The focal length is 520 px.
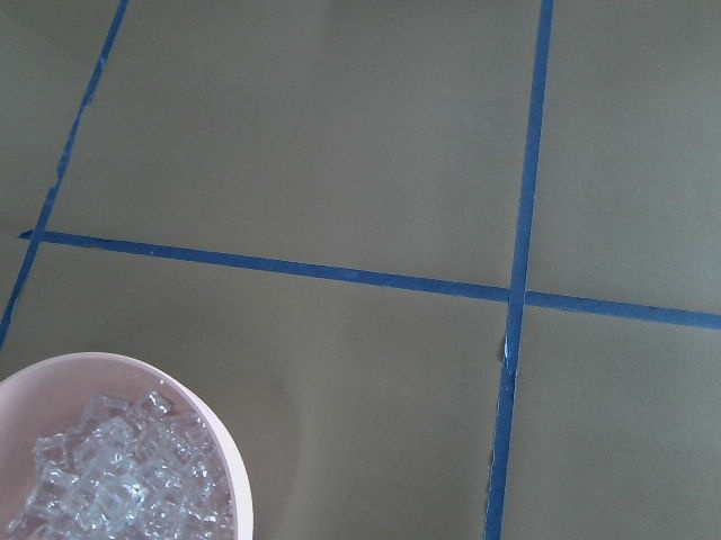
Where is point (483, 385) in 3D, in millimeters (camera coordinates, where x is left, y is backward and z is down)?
(-83, -356, 80)

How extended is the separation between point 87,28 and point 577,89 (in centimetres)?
46.4

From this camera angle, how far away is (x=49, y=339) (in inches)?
16.58

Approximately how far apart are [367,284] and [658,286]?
20.2 cm

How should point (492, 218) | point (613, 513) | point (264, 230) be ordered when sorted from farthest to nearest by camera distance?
point (264, 230)
point (492, 218)
point (613, 513)

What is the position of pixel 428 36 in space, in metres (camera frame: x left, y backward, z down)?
(-0.057, -0.445, -0.198)

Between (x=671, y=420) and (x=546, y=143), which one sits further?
(x=546, y=143)

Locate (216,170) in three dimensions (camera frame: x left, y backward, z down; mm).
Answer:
(123, -441, -83)

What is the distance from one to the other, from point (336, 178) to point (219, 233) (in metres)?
0.105

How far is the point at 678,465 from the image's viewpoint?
1.064ft

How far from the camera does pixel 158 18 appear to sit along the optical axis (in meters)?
0.502

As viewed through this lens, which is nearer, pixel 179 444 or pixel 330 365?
pixel 179 444

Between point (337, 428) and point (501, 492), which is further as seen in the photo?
point (337, 428)

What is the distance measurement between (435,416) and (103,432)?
0.222 meters

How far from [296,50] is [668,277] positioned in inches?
13.85

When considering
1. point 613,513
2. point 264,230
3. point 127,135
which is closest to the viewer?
point 613,513

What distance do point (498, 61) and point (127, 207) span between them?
13.15 inches

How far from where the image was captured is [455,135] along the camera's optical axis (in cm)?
41.4

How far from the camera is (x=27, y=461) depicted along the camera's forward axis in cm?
34.6

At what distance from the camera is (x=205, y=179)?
1.445 feet

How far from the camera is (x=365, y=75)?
17.48 inches

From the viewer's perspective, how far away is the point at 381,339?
1.237 ft

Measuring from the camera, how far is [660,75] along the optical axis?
0.400 m
